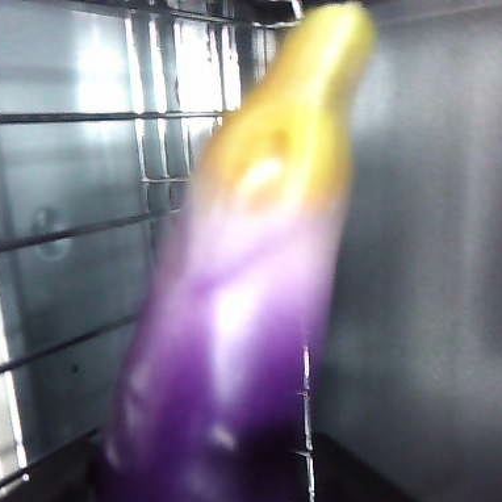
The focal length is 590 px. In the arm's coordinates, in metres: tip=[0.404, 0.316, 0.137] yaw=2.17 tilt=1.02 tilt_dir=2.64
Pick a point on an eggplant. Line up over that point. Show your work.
Eggplant: pixel (224, 381)
Spot straight below the gripper: (205, 455)
Gap right in the image ~ -0.010 m, after correcting for the viewing angle (in raw pixels, the point is right of the landing spot)
Gap up in the image ~ 0.017 m
Image right, in the arm's axes = (cos(yaw), sin(yaw)) = (cos(2.17), sin(2.17)) = (-0.564, 0.826)
Image up, in the arm's axes = (-sin(yaw), cos(yaw)) = (-0.826, -0.564)
Move = gap right * image right + gap up * image up = -0.010 * (-0.564, 0.826) + 0.017 * (-0.826, -0.564) = (-0.008, -0.018) m
Target = tip + move = (0.404, 0.316) + (-0.008, -0.018) = (0.396, 0.298) m
Distance to move = sqrt((-0.008)**2 + (-0.018)**2) = 0.01970 m
Lined up before moving (within 0.02 m)? 0.01970 < 0.02, so yes
